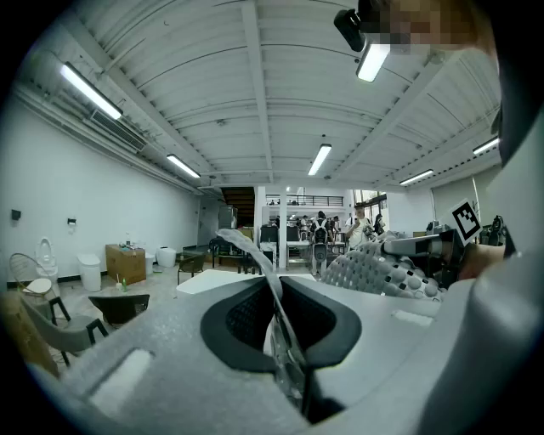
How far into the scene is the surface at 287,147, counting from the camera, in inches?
Roughly 97.9 inches.
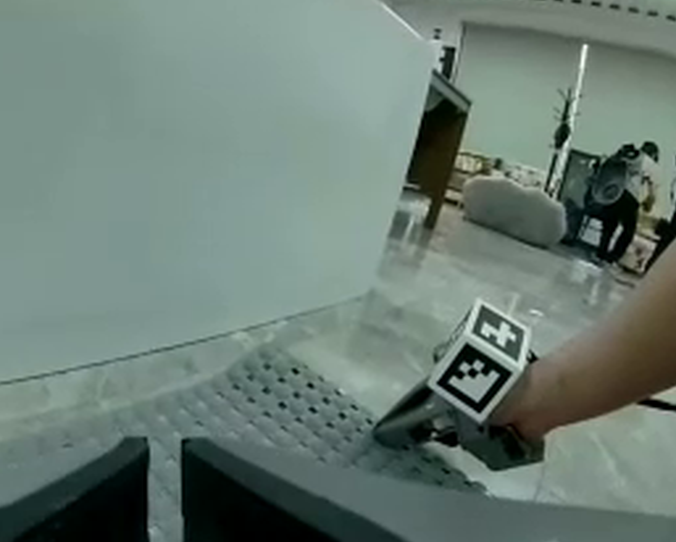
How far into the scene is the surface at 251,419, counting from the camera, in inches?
Roughly 17.6 inches.
